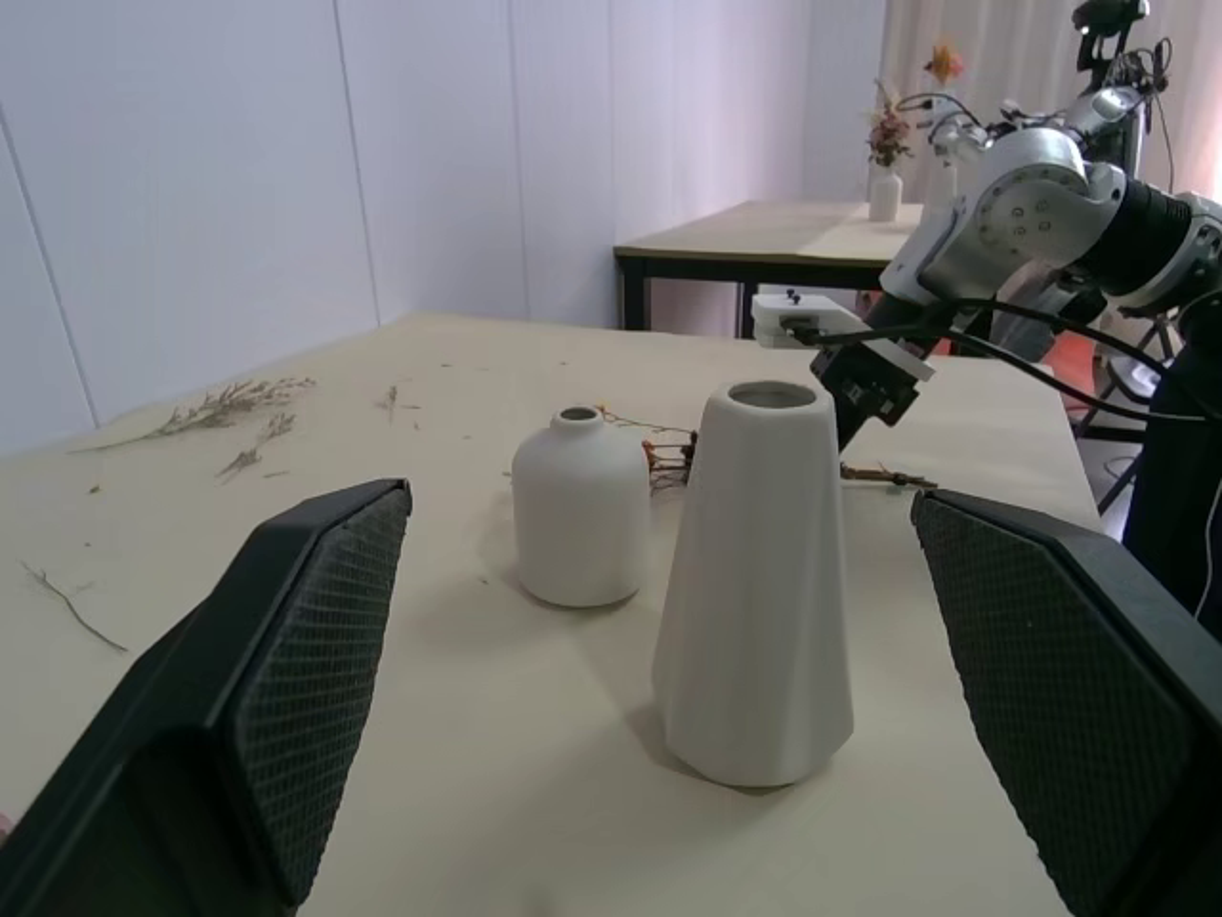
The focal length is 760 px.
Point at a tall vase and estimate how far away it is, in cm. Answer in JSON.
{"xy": [749, 660], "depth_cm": 25.1}
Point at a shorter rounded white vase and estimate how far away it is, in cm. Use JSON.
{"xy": [583, 469], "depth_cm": 35.6}
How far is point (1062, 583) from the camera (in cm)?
7.1
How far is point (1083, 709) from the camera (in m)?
0.068
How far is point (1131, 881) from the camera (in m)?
0.062
